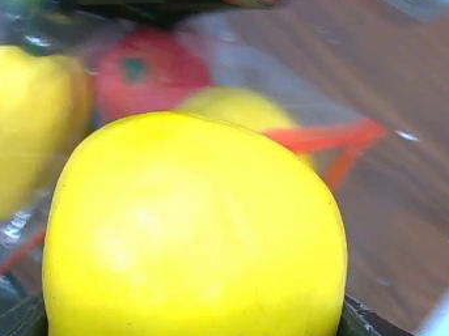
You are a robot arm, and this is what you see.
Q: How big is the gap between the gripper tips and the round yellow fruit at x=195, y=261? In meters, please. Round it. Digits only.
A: 0.05
